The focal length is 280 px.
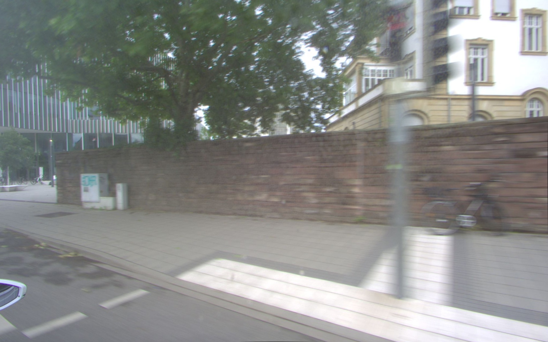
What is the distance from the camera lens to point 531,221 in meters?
5.62

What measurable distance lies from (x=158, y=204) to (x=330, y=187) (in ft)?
20.7

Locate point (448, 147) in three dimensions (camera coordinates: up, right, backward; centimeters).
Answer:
(62, 384, -619)

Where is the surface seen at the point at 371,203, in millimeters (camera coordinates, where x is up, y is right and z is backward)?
(-652, 2379, -6886)

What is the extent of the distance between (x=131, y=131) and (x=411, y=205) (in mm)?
53515

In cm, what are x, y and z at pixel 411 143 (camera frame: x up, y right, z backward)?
(37, 160, -329)

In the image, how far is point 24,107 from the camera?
4864 cm

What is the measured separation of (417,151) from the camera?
20.5 ft

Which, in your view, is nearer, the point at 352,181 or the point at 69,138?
the point at 352,181

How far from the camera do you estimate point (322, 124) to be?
1576cm

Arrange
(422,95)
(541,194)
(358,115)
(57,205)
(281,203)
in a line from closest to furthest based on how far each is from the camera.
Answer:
(422,95)
(541,194)
(281,203)
(57,205)
(358,115)

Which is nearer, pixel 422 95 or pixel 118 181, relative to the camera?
pixel 422 95

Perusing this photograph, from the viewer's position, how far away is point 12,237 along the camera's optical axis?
6822mm

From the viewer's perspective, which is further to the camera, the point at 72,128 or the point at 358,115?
the point at 72,128

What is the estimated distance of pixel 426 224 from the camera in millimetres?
5651

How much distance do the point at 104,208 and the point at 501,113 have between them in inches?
948

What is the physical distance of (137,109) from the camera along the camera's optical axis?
14.5m

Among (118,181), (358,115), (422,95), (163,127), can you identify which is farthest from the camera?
(358,115)

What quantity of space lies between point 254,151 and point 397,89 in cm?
551

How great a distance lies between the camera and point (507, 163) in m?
5.75

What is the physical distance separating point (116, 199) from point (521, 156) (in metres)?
12.1

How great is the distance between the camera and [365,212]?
6951 mm

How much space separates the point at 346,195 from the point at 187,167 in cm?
537
